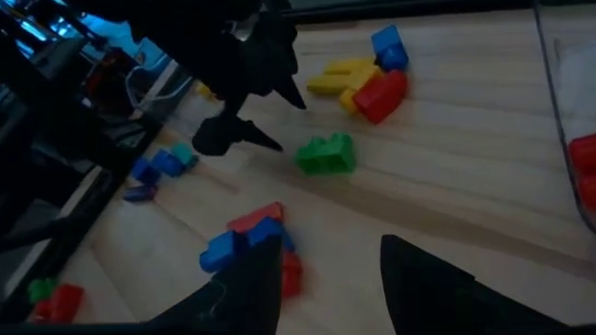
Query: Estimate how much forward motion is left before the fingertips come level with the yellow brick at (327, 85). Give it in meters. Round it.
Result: The yellow brick at (327, 85) lies ahead of the gripper tips, along the gripper axis, by 0.39 m.
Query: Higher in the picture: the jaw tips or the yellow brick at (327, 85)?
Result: In the picture, the yellow brick at (327, 85) appears higher than the jaw tips.
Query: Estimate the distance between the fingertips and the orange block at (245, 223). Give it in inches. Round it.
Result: From the end effector fingertips to the orange block at (245, 223) it is 13 in.
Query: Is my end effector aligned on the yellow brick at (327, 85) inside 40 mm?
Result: yes
